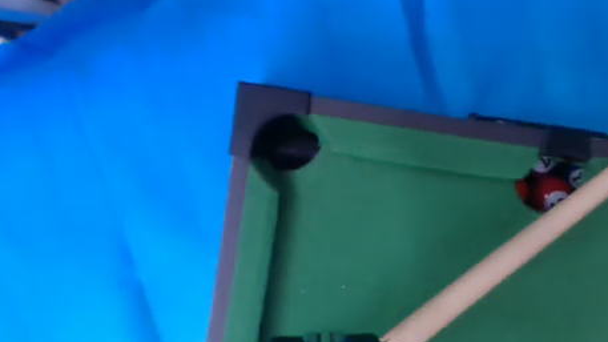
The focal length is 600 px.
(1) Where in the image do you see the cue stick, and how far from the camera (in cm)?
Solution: x=530, y=244, 30.4 cm
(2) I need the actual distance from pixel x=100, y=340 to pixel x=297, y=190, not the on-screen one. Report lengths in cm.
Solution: 18.5 cm
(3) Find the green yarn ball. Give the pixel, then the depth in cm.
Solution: There isn't a green yarn ball in this view.
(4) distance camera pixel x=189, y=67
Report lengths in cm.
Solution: 38.4 cm
